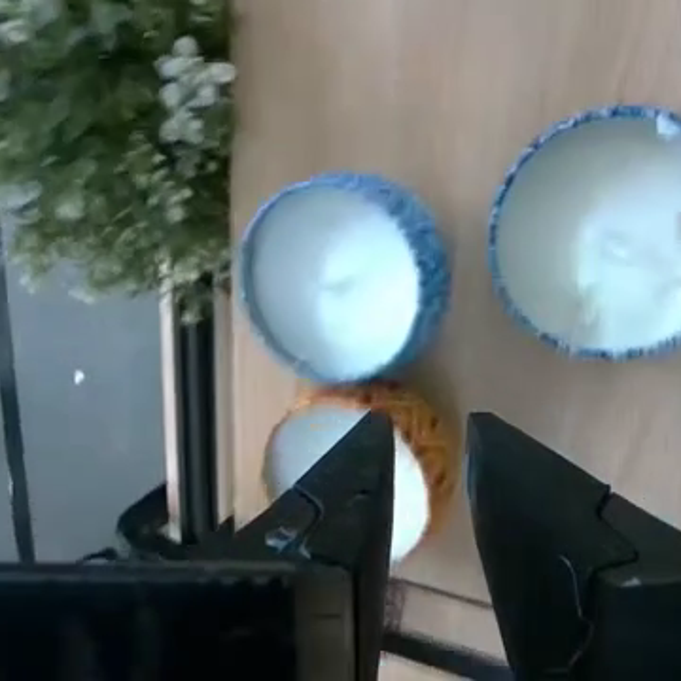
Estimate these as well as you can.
- my fingertips and the orange-rimmed cup located at <409, 420>, less than 4.9 centimetres apart?
a: Yes b: No
- b: No
